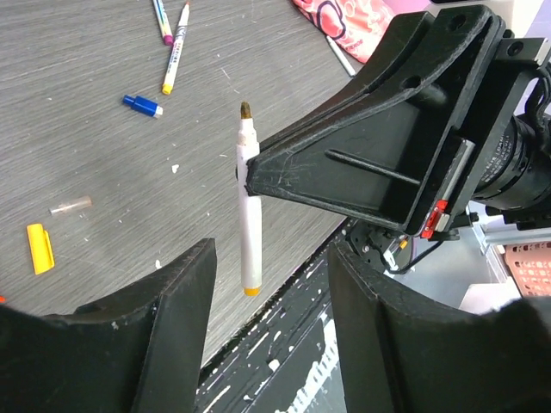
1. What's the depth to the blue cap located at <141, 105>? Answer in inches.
13.9 inches
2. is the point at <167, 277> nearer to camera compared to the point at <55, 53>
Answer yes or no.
yes
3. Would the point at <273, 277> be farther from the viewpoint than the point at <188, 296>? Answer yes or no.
yes
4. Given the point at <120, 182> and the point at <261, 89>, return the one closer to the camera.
the point at <120, 182>
